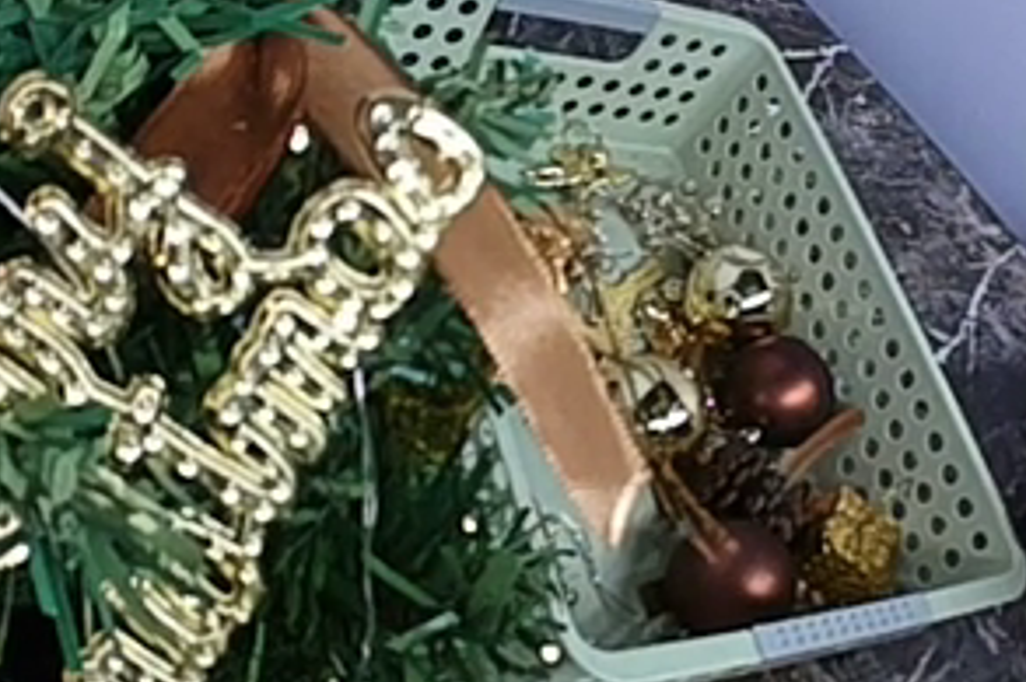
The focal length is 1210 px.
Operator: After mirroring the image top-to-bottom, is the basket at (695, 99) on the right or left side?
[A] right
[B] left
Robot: [A] right
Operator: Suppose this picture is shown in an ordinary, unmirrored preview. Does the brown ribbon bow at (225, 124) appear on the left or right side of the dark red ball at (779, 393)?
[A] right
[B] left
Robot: [B] left
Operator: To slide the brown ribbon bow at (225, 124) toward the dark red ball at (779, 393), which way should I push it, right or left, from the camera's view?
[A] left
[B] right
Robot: [B] right
